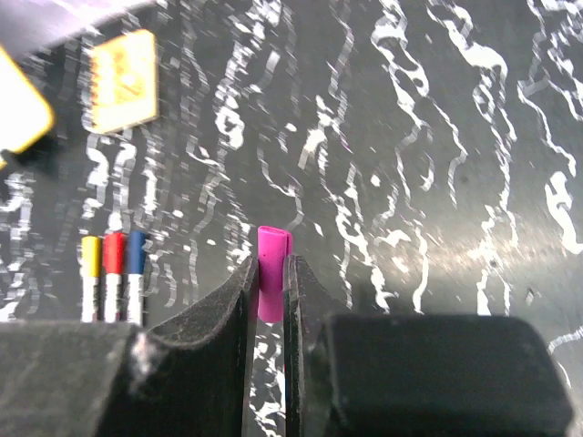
### closer one? the pink cap located at (x=271, y=250) / the point at (x=373, y=59)
The pink cap located at (x=271, y=250)

### Say how far the point at (x=205, y=25) is from the pink cap located at (x=271, y=250).
About 12.9 inches

### Give me the range from the camera to the point at (x=486, y=106).
About 10.3 inches

### Where along the depth axis is the point at (x=242, y=45), counting from the camera?
About 13.8 inches

### Which is at less depth: the point at (x=530, y=122) or the point at (x=205, y=25)?
The point at (x=530, y=122)

### So how far away from us is the point at (x=240, y=296) in this picture?
About 3.8 inches

